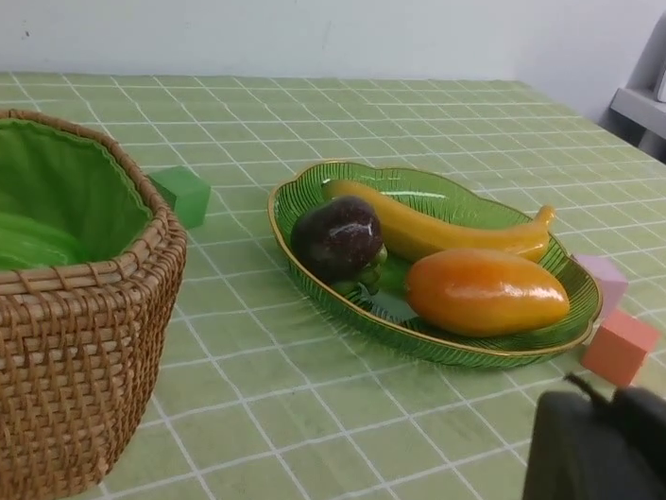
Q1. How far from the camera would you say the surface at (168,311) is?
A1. about 40.0 cm

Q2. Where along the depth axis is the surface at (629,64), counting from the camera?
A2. about 130.7 cm

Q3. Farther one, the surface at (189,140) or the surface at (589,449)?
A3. the surface at (189,140)

